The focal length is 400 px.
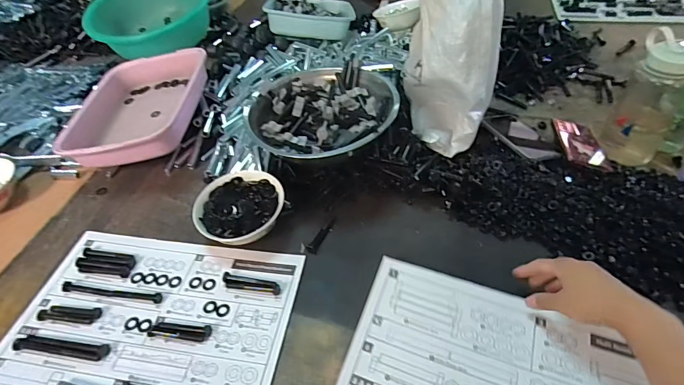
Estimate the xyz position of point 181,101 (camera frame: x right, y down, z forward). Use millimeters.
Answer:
(-294, -167, 735)

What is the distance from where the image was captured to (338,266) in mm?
618

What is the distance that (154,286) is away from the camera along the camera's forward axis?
60.7cm

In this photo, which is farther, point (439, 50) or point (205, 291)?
point (439, 50)

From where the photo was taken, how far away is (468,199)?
2.151 ft

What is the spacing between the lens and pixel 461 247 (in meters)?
0.638

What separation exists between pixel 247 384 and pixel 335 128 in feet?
1.372

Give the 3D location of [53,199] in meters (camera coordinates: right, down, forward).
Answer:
(-0.554, 0.012, 0.769)

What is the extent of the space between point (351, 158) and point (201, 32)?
0.784 m

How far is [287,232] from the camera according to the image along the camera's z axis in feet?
2.171

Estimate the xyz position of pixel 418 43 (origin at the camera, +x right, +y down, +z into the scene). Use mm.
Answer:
(135, -264, 710)

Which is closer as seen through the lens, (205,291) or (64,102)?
(205,291)

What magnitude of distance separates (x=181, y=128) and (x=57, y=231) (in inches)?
10.90

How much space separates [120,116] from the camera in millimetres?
886

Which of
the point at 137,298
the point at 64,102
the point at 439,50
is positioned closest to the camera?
the point at 137,298

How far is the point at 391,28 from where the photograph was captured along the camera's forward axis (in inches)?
41.51

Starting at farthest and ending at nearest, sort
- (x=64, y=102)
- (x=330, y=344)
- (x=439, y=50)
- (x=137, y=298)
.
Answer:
(x=64, y=102)
(x=439, y=50)
(x=137, y=298)
(x=330, y=344)

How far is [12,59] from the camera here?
119.2cm

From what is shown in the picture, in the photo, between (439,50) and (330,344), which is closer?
(330,344)

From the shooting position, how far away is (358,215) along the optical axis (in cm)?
68.5

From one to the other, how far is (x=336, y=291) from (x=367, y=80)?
1.287ft

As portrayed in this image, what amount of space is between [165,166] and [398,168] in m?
0.466

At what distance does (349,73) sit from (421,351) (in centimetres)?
49.3
